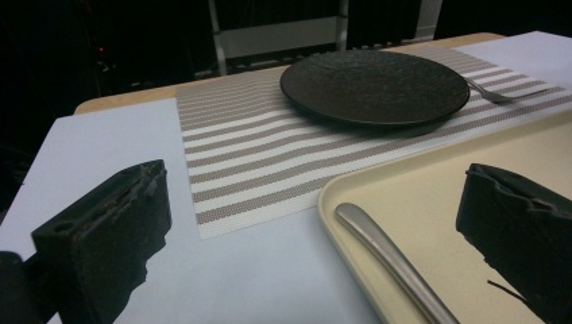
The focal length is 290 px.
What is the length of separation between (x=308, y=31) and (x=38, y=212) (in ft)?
5.761

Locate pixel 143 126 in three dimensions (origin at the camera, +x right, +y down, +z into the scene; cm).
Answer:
(-15.6, -4.0, 32.0)

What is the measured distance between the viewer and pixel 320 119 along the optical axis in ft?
1.032

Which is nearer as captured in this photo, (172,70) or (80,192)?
(80,192)

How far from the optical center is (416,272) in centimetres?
16.3

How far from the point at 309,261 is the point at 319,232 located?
0.023 metres

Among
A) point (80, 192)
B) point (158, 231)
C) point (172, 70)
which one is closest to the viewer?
point (158, 231)

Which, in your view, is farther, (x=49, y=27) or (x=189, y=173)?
(x=49, y=27)

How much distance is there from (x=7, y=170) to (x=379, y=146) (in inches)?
54.34

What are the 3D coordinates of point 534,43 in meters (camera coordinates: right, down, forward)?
(0.423, -0.202, 0.495)

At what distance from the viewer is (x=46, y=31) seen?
3.558 ft

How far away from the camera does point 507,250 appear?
0.247 feet

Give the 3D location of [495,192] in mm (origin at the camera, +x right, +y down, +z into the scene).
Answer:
(56, 8, 77)

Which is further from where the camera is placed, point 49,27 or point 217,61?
point 217,61

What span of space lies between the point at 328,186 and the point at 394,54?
28.4 cm

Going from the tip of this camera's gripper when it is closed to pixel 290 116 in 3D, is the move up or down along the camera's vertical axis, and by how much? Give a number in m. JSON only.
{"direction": "up", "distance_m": 0.058}

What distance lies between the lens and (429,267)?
169 mm

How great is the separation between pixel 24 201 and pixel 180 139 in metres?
0.131

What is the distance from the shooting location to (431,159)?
0.241 metres

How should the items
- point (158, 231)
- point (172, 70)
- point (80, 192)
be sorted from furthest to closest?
point (172, 70) > point (80, 192) > point (158, 231)

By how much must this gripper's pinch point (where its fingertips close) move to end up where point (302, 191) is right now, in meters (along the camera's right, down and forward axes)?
(0.003, 0.015, 0.115)

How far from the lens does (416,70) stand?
1.224 feet

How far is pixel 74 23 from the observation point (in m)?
1.116

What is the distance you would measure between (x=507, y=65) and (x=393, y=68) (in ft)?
0.605

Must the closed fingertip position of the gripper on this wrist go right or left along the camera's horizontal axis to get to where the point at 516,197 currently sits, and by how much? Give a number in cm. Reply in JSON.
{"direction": "right", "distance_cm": 4.7}

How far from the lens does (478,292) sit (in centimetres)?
15.6

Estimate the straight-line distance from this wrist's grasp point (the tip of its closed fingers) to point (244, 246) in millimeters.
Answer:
97
